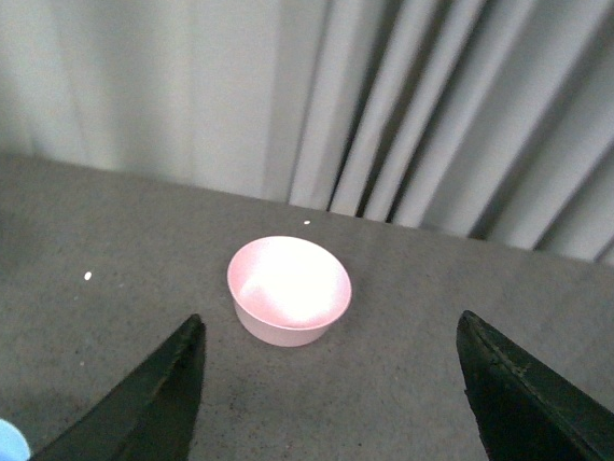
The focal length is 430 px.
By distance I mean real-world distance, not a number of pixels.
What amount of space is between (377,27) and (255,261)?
281mm

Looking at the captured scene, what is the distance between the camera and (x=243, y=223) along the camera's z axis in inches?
21.54

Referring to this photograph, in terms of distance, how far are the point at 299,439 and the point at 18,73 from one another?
52.4cm

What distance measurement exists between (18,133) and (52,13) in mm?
190

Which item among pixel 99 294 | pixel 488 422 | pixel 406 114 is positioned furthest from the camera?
pixel 406 114

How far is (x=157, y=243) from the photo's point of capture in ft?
1.607

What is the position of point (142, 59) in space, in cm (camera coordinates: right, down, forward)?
(-19.4, -20.1, 49.7)

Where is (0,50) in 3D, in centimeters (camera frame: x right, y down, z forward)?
(-36.2, -21.3, 49.1)

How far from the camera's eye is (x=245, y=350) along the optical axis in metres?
0.402

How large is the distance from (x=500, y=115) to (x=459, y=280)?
8.12 inches

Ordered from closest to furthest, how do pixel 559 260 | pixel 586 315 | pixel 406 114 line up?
pixel 406 114
pixel 586 315
pixel 559 260

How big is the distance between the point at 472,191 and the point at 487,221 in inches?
2.96

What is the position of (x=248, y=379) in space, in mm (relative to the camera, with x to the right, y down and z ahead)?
(-52, 133, 380)

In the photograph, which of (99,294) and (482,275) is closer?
(99,294)

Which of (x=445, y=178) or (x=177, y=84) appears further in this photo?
(x=445, y=178)

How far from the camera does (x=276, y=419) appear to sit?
0.357 meters

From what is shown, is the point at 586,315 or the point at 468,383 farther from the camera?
the point at 586,315

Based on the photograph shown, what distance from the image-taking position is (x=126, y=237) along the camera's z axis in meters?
0.487

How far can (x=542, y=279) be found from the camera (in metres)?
0.582

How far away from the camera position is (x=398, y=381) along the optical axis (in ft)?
1.340

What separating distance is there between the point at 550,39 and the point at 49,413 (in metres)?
0.582

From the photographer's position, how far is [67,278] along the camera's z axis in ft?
1.400

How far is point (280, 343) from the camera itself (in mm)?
401
